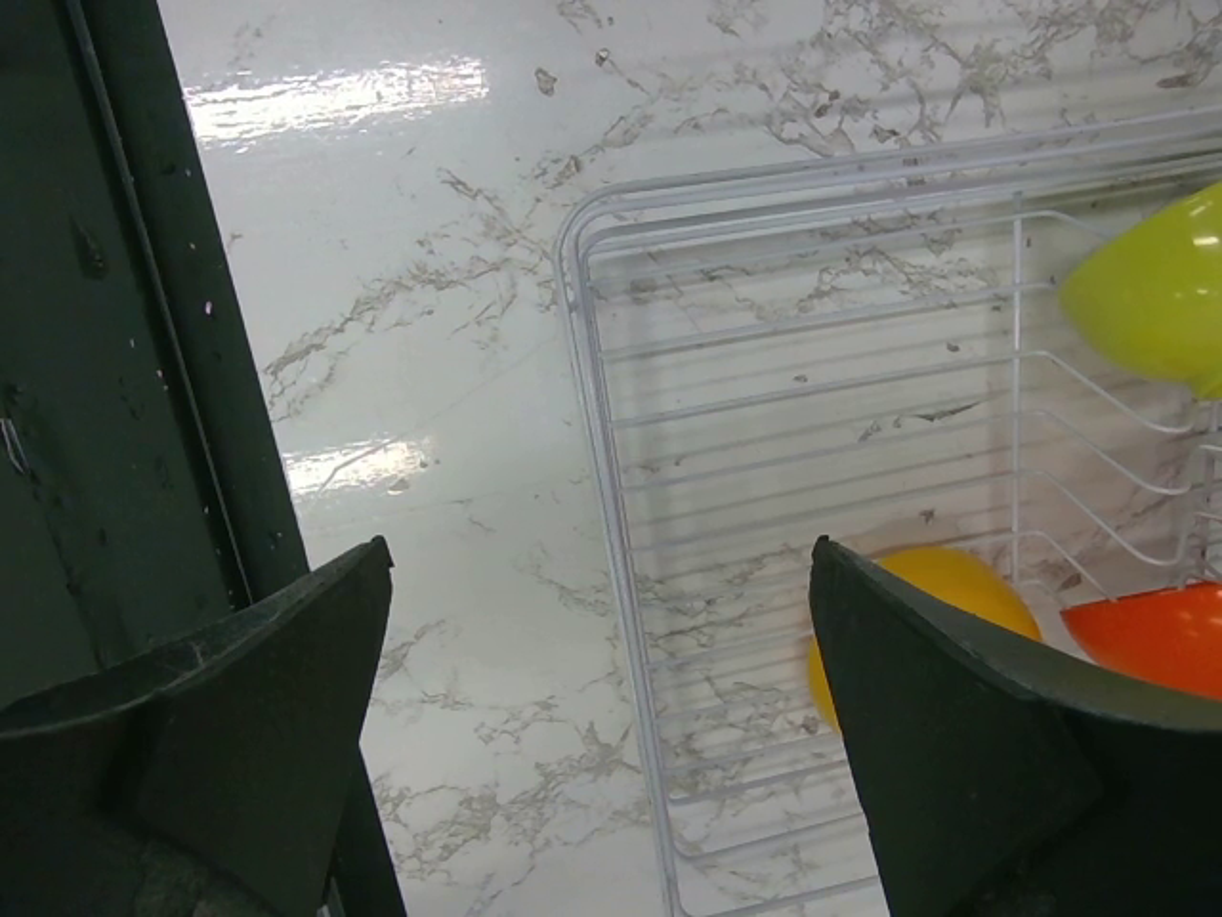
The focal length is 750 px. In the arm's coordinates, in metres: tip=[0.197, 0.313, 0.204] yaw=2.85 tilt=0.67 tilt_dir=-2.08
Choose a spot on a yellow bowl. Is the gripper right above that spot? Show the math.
Yellow bowl: pixel (1142, 297)
Where the gripper would land: (529, 418)
Gap right in the picture ≈ 0.221 m
Gap up in the picture ≈ 0.052 m
Picture right, in the arm's axes = (cos(yaw), sin(yaw)) = (cos(2.85), sin(2.85)) = (-0.958, 0.287)
Picture up, in the arm's axes = (-sin(yaw), cos(yaw)) = (-0.287, -0.958)
Move = gap right × picture right + gap up × picture up = 0.221 × (-0.958, 0.287) + 0.052 × (-0.287, -0.958) = (-0.227, 0.014) m
New position = tip + move = (0.197, 0.313) + (-0.227, 0.014) = (-0.030, 0.327) m
Length of the move = √((-0.227)² + 0.014²) = 0.227 m
Lined up (within 0.02 m)? 0.227 ≥ 0.02, so no
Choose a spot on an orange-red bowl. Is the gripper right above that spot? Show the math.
Orange-red bowl: pixel (1159, 639)
Where the gripper would land: (529, 418)
Gap right in the picture ≈ 0.244 m
Gap up in the picture ≈ -0.082 m
Picture right, in the arm's axes = (cos(yaw), sin(yaw)) = (cos(2.85), sin(2.85)) = (-0.958, 0.287)
Picture up, in the arm's axes = (-sin(yaw), cos(yaw)) = (-0.287, -0.958)
Move = gap right × picture right + gap up × picture up = 0.244 × (-0.958, 0.287) + (-0.082) × (-0.287, -0.958) = (-0.210, 0.149) m
New position = tip + move = (0.197, 0.313) + (-0.210, 0.149) = (-0.013, 0.462) m
Length of the move = √((-0.210)² + 0.149²) = 0.257 m
Lined up (within 0.02 m)? 0.257 ≥ 0.02, so no
